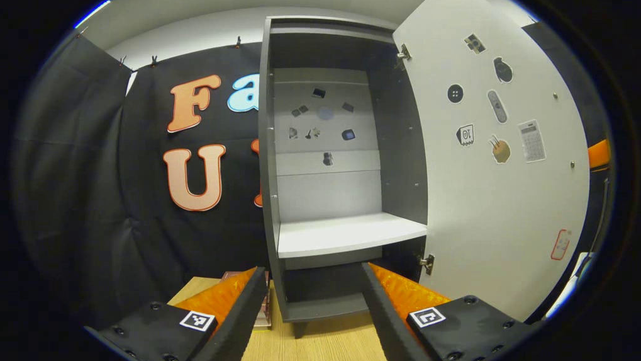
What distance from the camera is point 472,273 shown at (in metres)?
0.27

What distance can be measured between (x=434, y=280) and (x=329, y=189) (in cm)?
45.6

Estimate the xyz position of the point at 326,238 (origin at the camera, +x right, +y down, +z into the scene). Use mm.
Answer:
(14, 145, 435)

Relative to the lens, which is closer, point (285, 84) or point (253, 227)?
point (285, 84)

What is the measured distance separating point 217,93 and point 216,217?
0.66 metres

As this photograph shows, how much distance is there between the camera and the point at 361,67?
0.67m

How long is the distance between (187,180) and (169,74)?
72.7 cm

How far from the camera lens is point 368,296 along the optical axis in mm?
117

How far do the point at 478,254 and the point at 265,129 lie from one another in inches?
18.78

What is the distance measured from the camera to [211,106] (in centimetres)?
80.4

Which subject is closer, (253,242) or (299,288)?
(299,288)

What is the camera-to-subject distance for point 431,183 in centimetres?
42.1

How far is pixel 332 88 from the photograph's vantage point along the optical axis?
690 mm

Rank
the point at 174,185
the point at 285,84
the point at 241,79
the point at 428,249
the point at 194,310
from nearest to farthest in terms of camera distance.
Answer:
1. the point at 194,310
2. the point at 428,249
3. the point at 285,84
4. the point at 174,185
5. the point at 241,79

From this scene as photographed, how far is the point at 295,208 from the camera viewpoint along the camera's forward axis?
0.66m

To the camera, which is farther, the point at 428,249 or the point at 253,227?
the point at 253,227

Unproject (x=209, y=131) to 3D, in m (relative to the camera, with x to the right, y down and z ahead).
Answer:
(-0.500, -0.248, 0.797)

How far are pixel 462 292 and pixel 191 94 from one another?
4.291 ft

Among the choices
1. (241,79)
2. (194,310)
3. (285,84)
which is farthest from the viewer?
(241,79)

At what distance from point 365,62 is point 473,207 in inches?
25.59

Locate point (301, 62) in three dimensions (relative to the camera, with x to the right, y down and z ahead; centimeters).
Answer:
(-6.4, -47.7, 60.9)

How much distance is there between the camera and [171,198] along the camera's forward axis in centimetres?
75.6

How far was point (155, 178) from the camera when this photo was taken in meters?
0.75
